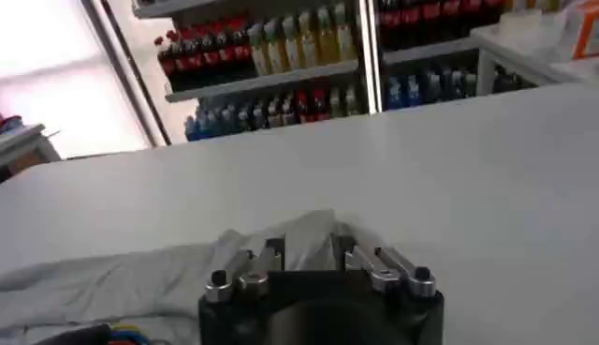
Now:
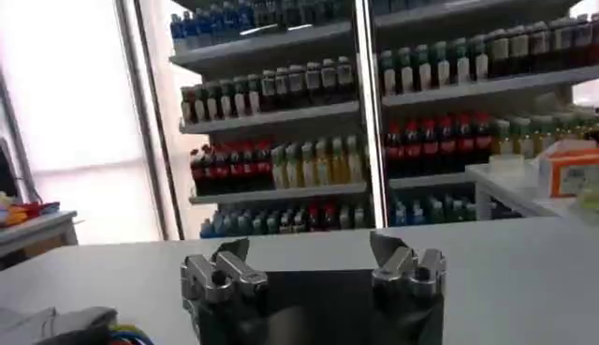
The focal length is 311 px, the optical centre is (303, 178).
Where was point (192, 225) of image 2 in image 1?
[175, 126]
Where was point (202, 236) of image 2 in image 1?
[188, 137]
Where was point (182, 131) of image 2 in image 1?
[137, 16]
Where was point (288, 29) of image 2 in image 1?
out of view
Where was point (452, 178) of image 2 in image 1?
[454, 46]
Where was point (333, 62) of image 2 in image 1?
out of view
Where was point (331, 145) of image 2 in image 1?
[316, 18]
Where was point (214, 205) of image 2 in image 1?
[195, 101]
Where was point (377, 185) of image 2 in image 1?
[370, 61]
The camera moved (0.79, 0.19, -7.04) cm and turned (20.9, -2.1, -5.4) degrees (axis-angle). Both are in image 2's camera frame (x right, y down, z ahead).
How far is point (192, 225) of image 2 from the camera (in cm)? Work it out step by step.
Match in image 1: (175, 126)
Lens distortion: small
Corrected for the turn = (175, 126) rotated by (-20.9, 2.1, 5.4) degrees = (188, 229)
Shift in x = 188 − 192 = -4 px, too small to triangulate
Estimated depth ≈ 233.1 cm
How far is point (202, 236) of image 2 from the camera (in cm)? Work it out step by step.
Match in image 1: (188, 137)
Lens distortion: small
Corrected for the turn = (188, 137) rotated by (-20.9, 2.1, 5.4) degrees = (198, 241)
Shift in y = 241 − 236 = 5 px, too small to triangulate
Estimated depth ≈ 159.6 cm
